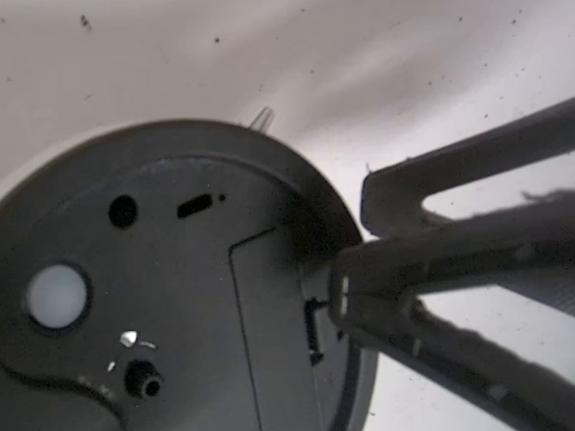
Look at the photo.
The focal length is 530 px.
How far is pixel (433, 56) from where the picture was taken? 22.8 cm
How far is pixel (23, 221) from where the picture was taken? 8.8 cm
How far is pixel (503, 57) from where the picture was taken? 25.2 cm
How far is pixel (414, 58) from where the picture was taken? 22.2 cm
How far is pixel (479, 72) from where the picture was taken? 24.5 cm
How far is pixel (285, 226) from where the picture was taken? 12.8 cm
